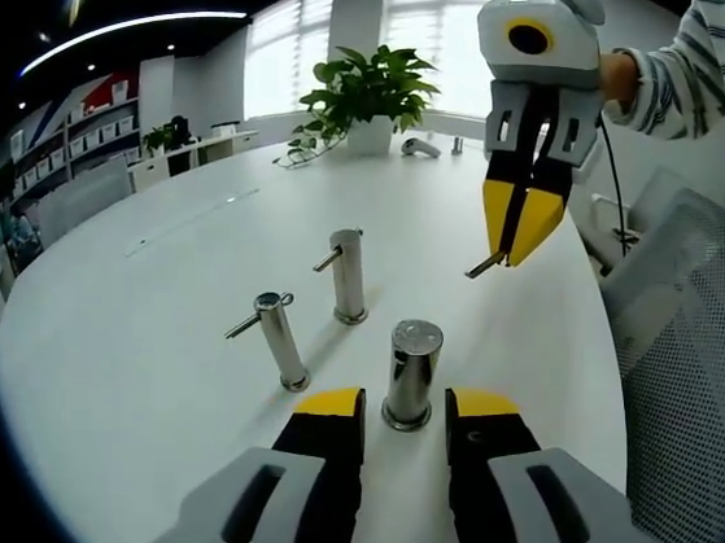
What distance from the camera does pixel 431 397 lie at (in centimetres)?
14.3

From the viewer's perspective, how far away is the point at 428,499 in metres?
0.093

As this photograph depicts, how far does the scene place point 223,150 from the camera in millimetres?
2754

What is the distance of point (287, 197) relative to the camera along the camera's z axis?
1.475 feet

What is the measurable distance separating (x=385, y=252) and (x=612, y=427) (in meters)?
0.259

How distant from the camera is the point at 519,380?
0.145 metres

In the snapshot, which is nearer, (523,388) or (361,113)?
(523,388)

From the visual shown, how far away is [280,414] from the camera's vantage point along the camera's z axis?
136 mm

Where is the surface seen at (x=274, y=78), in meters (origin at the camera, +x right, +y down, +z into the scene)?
(-1.271, -2.525, 2.862)

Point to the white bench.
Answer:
(135,344)

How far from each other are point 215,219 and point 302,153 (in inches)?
19.39

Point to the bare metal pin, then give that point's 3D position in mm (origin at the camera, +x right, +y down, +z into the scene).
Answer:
[413,368], at (19, 37, 100)

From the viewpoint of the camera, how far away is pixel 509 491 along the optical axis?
0.132 ft

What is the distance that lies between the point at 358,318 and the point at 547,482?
0.165m

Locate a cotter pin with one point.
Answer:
(484, 267)

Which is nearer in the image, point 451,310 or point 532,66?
point 532,66

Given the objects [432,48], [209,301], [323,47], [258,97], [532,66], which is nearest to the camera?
[532,66]

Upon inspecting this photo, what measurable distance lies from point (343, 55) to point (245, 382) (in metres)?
3.050

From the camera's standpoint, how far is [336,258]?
170 millimetres

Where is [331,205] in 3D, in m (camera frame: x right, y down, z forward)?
(-0.048, -0.100, 0.408)
